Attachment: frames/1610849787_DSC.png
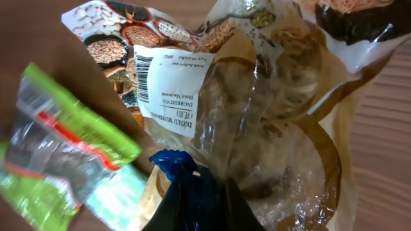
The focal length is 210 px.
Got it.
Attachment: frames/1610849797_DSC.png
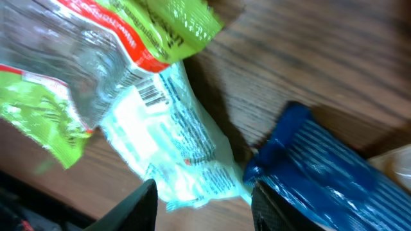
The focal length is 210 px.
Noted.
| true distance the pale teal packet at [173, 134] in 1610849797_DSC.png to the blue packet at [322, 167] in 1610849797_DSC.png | 3 inches |
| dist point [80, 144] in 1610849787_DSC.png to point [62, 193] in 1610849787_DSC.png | 3 inches |
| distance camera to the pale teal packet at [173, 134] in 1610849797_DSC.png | 5 inches |
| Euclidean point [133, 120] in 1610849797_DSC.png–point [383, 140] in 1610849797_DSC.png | 6 inches |
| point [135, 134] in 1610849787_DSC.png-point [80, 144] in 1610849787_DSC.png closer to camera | Point [80, 144] in 1610849787_DSC.png |
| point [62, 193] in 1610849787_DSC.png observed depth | 9 inches |
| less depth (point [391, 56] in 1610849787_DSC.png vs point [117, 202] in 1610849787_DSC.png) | Point [391, 56] in 1610849787_DSC.png |
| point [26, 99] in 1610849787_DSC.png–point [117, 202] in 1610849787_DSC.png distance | 6 inches |
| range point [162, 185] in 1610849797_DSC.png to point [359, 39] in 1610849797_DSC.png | 6 inches |
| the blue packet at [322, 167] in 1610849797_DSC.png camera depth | 5 inches |
